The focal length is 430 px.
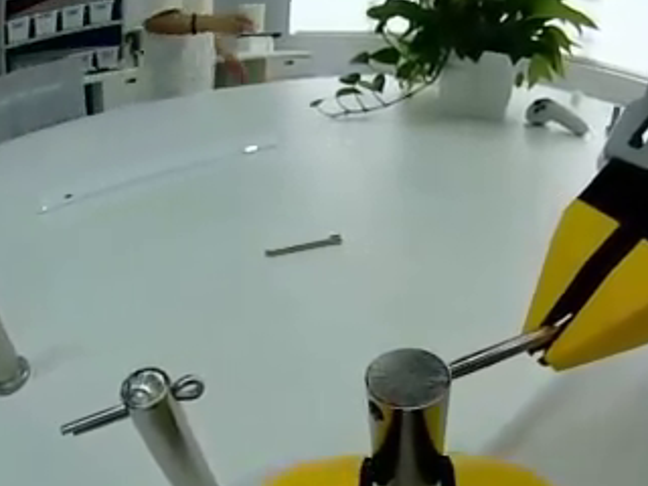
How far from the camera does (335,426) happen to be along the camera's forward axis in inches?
6.15

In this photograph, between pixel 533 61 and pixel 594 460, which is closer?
pixel 594 460

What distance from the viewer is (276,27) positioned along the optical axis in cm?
405.6

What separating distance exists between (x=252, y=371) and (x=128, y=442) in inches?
2.54

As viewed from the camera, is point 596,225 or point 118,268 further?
point 118,268

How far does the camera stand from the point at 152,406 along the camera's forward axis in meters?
0.088

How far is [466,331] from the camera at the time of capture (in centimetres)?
20.4

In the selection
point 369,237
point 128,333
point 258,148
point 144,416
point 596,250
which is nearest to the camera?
point 144,416

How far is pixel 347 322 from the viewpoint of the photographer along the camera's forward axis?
21.4 cm

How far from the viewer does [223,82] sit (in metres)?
3.538

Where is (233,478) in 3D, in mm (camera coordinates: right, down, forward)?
(-35, 82, 135)

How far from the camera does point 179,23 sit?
1.164m

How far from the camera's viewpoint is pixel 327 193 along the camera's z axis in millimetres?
372

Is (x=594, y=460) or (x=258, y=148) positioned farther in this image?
(x=258, y=148)

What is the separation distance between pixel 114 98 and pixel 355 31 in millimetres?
1965

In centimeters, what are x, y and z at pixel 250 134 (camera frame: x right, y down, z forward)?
(-10.4, -14.7, 57.0)

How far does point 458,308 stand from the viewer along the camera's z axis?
0.222 metres

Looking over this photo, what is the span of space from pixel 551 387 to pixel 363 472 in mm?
118

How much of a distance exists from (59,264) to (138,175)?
0.186 meters

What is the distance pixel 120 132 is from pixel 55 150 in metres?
0.117

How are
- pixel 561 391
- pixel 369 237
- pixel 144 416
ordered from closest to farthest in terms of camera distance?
pixel 144 416
pixel 561 391
pixel 369 237

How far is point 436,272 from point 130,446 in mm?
195

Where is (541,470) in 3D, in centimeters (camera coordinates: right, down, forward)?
(7.8, 8.5, 12.8)
